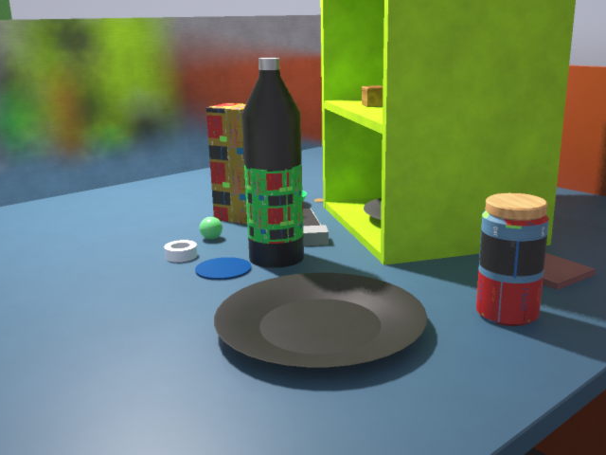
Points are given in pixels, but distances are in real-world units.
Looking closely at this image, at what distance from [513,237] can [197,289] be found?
440 mm

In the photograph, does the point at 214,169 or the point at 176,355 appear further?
the point at 214,169

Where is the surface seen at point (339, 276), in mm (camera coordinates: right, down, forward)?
(51, 69, 902)

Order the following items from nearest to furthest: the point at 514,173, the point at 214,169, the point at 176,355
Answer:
1. the point at 176,355
2. the point at 514,173
3. the point at 214,169

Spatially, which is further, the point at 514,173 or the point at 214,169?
the point at 214,169

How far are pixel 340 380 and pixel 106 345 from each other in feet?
0.944

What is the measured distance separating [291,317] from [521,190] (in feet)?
1.465

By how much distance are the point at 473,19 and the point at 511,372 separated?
19.83 inches

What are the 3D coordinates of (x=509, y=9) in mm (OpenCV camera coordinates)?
(298, -313, 916)

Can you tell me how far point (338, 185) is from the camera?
1278 millimetres

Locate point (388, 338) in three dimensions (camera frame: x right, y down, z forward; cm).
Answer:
(9.9, 12.9, 74.0)

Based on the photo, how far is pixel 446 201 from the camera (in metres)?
0.983

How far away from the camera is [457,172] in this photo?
97.3 cm

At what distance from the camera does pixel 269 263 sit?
3.237 feet

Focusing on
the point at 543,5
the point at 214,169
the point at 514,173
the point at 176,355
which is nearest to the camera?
the point at 176,355

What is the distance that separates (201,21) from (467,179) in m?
0.881

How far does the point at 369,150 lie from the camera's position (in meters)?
1.272

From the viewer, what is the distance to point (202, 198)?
1.383m

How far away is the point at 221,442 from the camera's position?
22.95 inches

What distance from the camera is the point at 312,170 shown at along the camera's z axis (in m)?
1.619

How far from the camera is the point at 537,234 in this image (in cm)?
74.4

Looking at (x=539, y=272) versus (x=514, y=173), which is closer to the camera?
(x=539, y=272)

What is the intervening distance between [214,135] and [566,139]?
0.755m
